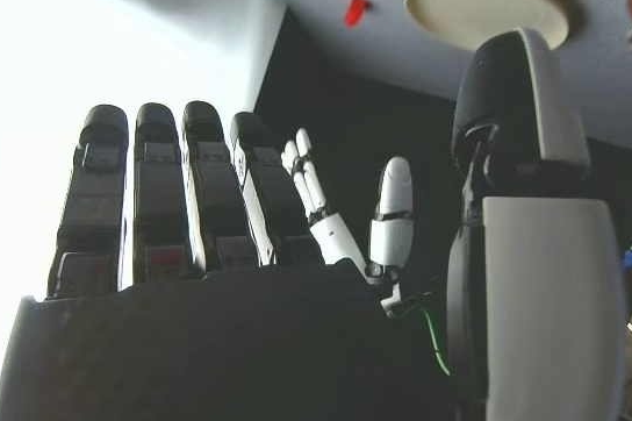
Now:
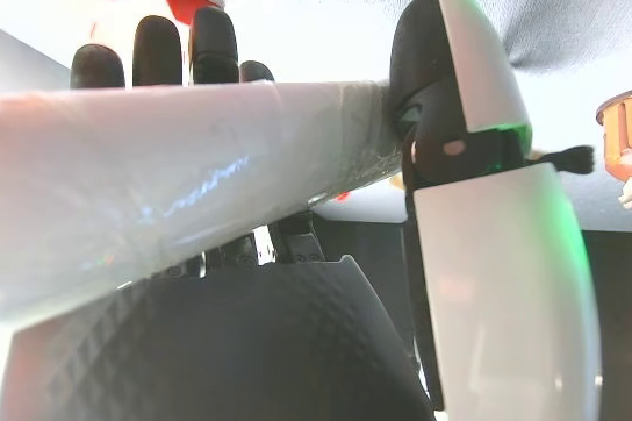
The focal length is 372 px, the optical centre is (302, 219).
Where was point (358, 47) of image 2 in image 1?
out of view
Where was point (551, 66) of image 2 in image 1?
out of view
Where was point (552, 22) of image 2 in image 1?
out of view
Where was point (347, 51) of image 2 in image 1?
out of view
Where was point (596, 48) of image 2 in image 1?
out of view
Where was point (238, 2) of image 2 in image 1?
out of view
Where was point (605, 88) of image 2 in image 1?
out of view
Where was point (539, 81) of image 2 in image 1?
out of view
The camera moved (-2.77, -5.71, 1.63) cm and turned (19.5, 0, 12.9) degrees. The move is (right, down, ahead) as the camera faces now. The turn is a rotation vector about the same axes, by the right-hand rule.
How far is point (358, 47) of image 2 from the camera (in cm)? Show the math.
In image 1: out of view, so can't triangulate
Estimated depth ≈ 19.6 cm
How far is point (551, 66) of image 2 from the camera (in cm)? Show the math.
In image 1: out of view, so can't triangulate
Estimated depth ≈ 19.1 cm
